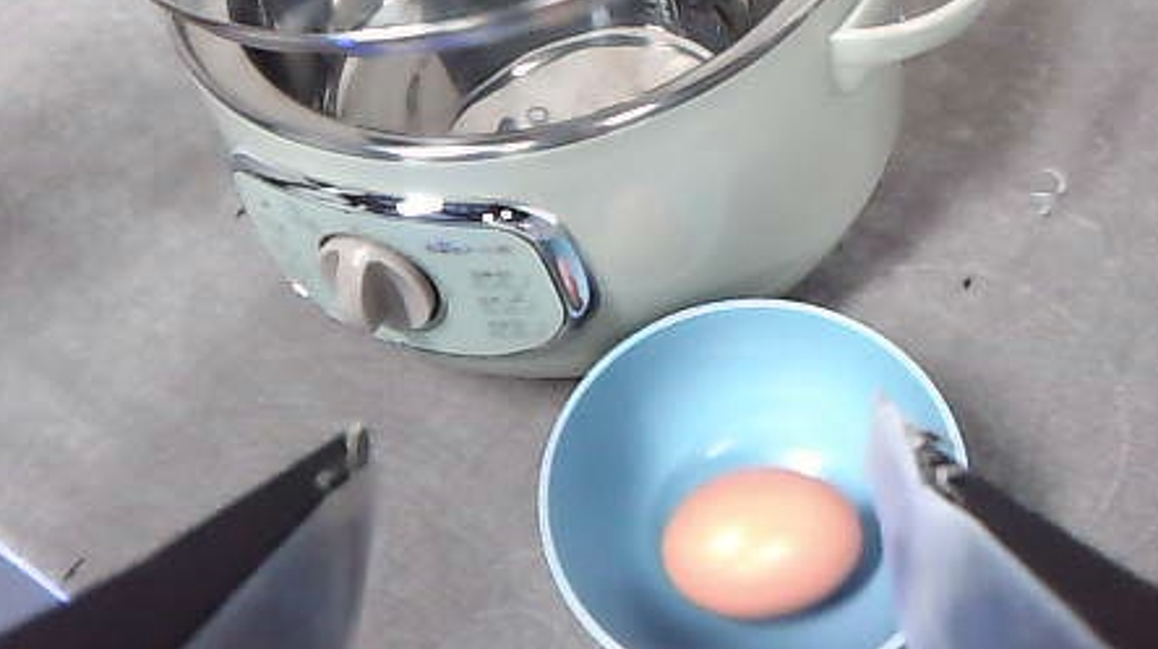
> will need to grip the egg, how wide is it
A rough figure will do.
6 cm
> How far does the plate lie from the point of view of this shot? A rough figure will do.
37 cm
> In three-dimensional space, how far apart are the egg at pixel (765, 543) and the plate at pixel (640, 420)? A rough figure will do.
6 cm
